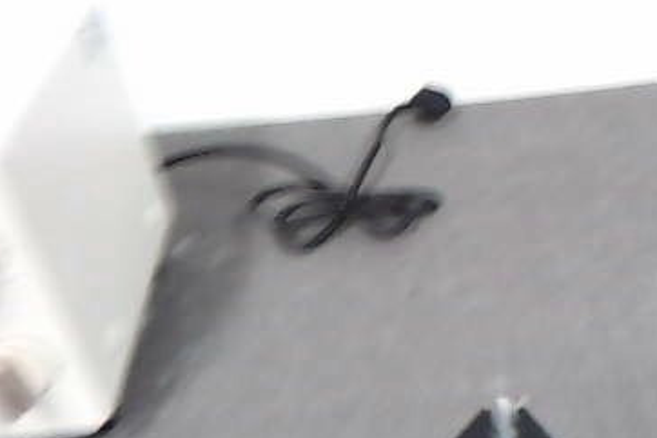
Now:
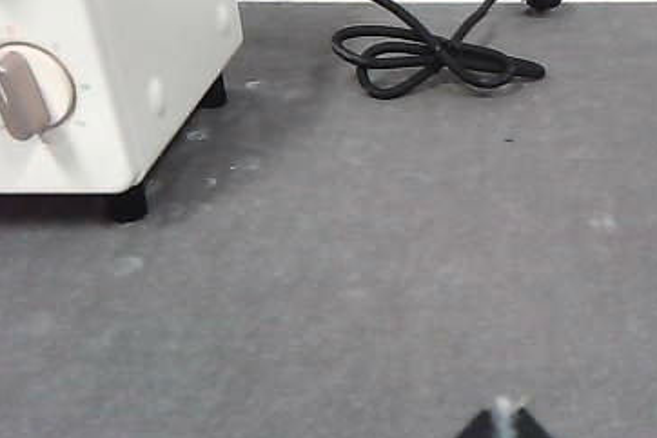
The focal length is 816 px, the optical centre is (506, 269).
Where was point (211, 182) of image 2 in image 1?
[162, 381]
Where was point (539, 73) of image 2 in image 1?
[435, 205]
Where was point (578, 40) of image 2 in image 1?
[465, 155]
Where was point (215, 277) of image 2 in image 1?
out of view
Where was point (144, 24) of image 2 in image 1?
[95, 286]
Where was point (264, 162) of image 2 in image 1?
[205, 349]
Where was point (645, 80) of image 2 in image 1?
[524, 204]
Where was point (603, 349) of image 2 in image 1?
out of view
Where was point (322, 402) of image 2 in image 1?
out of view
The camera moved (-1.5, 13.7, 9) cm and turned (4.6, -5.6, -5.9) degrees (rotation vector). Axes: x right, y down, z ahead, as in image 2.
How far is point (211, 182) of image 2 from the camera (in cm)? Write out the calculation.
Same point in image 1: (162, 381)
Lens distortion: small
Without the rotation = (162, 381) rotated by (-4.6, 5.6, 5.9) degrees = (236, 412)
Shift in y = 412 − 182 = 230 px
Pixels from centre = 412 − 269 = 143 px
Depth = (focal length × move down − pixels from centre × move ahead) / shift = (816 × 13.7 − 143 × 9) / 230 = (11179.2 − 1287) / 230 = 9892.2 / 230 = 43.0 cm
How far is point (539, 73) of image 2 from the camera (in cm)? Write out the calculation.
Same point in image 1: (435, 205)
Lens distortion: small
Without the rotation = (435, 205) rotated by (-4.6, 5.6, 5.9) degrees = (518, 268)
Shift in y = 268 − 73 = 195 px
Pixels from centre = 268 − 269 = -1 px
Depth = (focal length × move down − pixels from centre × move ahead) / shift = (816 × 13.7 − (-1) × 9) / 195 = (11179.2 − (-9)) / 195 = 11188.2 / 195 = 57.4 cm
